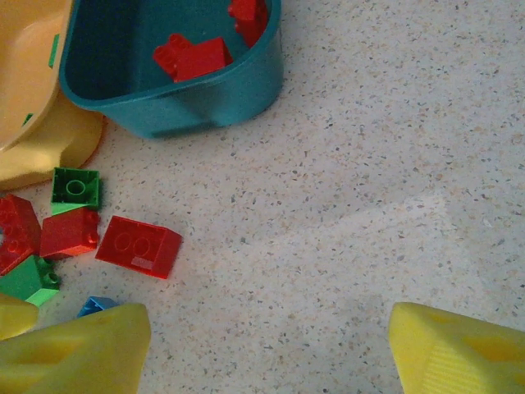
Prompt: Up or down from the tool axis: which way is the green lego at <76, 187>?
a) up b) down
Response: b) down

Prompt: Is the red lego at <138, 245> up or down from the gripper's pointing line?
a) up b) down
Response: b) down

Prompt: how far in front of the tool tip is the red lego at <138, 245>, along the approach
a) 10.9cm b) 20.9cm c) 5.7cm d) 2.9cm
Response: a) 10.9cm

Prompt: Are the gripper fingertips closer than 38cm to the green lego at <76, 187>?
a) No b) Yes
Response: b) Yes

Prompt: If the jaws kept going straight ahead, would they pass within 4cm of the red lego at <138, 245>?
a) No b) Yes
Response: a) No

